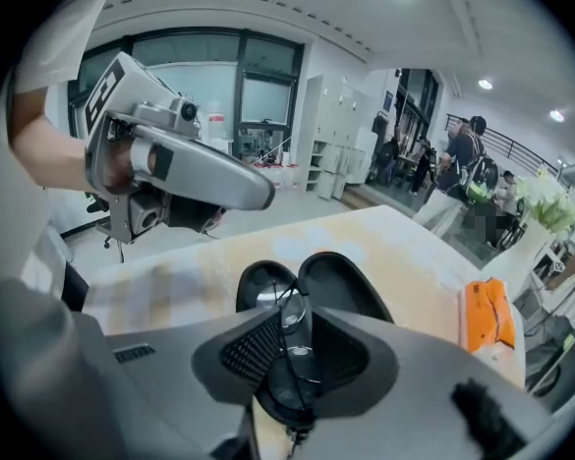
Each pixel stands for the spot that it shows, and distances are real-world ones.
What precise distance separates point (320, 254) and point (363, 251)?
124mm

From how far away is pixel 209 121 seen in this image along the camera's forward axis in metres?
1.40

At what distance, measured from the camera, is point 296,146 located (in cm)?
228.2

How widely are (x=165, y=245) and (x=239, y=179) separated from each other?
1.80m

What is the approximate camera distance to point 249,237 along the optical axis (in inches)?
10.52

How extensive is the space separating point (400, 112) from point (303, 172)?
3.51 meters

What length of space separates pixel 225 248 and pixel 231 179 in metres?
0.17

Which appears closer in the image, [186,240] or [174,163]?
[174,163]

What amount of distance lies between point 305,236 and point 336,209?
2.11 meters

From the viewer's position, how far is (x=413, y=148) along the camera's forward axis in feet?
11.34

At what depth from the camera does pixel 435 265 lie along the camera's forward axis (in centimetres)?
22.6

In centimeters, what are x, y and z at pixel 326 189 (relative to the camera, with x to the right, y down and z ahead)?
(65.5, -69.2, 238.3)

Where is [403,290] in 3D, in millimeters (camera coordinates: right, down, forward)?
(183, 97, 184)

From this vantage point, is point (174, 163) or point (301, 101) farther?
point (301, 101)

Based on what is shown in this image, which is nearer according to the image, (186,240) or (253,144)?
(186,240)

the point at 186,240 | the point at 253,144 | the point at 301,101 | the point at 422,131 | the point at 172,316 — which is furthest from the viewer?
the point at 422,131

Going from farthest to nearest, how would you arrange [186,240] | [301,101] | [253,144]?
[253,144] → [301,101] → [186,240]

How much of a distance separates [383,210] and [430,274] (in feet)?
0.89

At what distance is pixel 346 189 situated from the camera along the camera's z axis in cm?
267.9

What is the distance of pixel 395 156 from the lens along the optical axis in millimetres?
2553

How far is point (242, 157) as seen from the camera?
2.31 meters

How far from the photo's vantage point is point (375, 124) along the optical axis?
7.375ft

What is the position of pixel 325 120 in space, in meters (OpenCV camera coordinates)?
(0.515, -1.568, 1.788)
